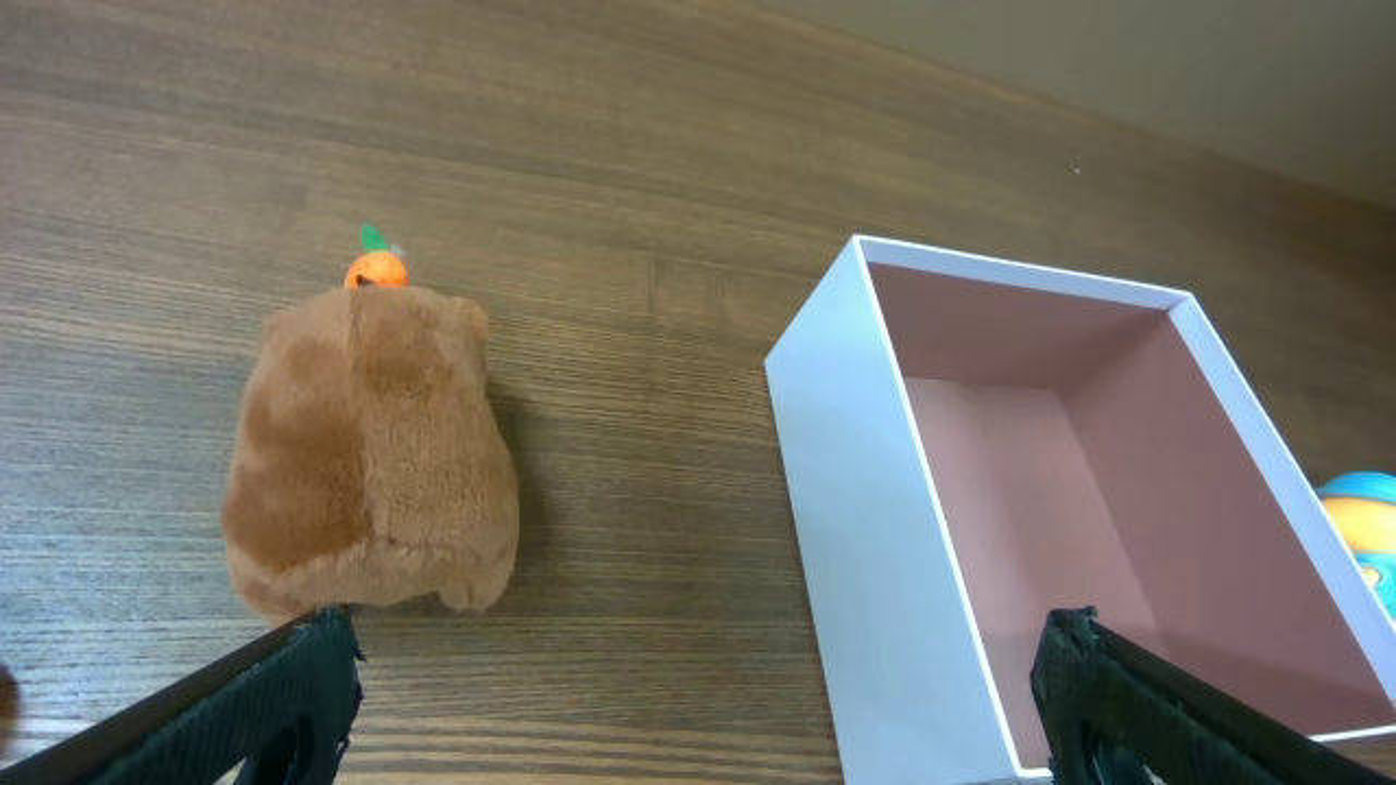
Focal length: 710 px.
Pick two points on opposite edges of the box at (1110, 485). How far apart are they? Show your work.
Actual size ≈ 20.8 cm
Opposite edges: (797, 525), (1292, 462)
Size in the image = sqrt((1292 - 797)^2 + (525 - 462)^2) = 499 px
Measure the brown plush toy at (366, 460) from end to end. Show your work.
Actual size ≈ 9.4 cm
Opposite edges: (356, 280), (375, 602)
Size in the image = sqrt((375 - 356)^2 + (602 - 280)^2) = 323 px
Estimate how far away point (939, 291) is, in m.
0.303
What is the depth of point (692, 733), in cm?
24.6
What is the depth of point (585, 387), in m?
0.306
